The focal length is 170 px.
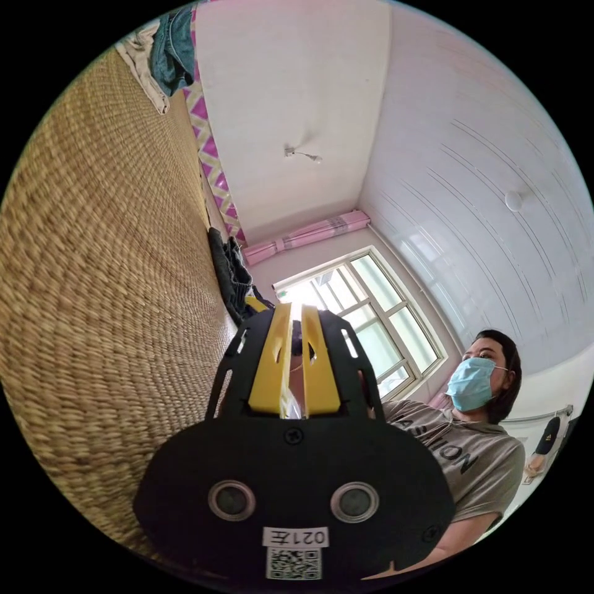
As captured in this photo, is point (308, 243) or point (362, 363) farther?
point (308, 243)

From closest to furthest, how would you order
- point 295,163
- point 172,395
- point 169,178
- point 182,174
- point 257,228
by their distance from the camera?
point 172,395 < point 169,178 < point 182,174 < point 295,163 < point 257,228

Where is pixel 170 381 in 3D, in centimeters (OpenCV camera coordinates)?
(-7.7, 4.8, 8.0)

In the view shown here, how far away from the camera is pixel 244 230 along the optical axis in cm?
200.4

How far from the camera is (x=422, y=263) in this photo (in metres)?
1.911

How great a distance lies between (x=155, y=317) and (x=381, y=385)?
2236 millimetres

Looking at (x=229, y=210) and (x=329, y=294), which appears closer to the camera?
(x=229, y=210)

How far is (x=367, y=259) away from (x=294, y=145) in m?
1.837

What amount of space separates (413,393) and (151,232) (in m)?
2.403

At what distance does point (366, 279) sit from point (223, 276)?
230.7 cm

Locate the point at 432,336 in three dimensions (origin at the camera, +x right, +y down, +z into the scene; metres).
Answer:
(1.819, 0.489, 1.923)

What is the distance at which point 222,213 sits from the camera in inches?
64.71

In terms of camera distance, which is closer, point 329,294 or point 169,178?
point 169,178

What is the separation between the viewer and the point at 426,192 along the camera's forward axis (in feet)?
4.500

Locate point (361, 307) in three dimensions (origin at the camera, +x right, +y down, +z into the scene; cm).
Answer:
(80.2, 8.9, 214.5)

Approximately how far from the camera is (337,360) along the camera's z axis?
0.258ft

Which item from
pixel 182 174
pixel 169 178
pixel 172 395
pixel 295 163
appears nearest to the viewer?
pixel 172 395

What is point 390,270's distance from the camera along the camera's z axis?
89.73 inches

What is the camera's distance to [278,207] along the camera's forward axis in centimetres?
194.0

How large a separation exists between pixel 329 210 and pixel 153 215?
2.603m

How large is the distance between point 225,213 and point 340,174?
1502 millimetres

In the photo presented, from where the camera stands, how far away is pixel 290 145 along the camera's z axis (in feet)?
4.287

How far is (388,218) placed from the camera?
2086 mm
